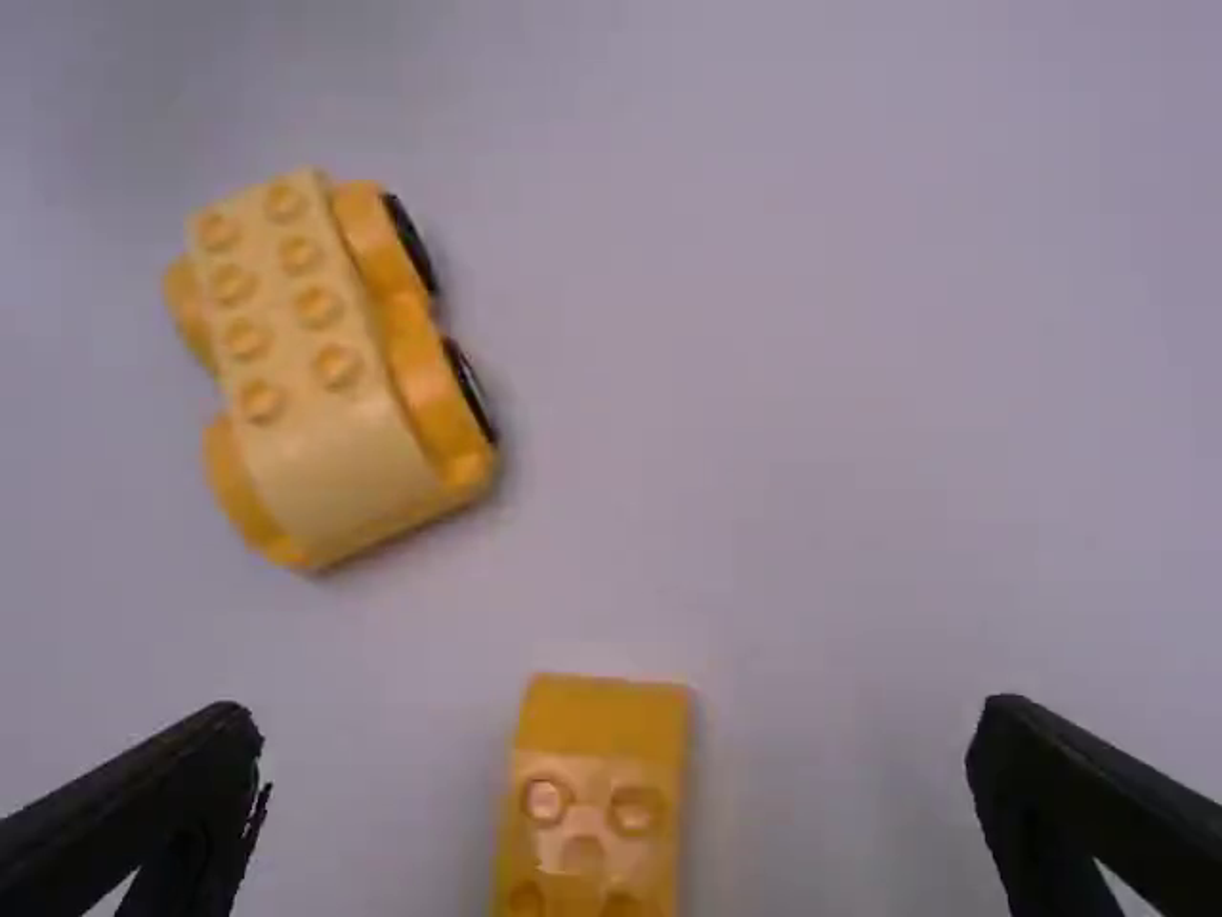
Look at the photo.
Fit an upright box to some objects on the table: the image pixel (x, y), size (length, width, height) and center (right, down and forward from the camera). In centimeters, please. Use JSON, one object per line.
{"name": "yellow toy brick", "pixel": [350, 423], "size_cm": [8.4, 5.7, 4.4], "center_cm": [-6.3, -2.0, 17.5]}

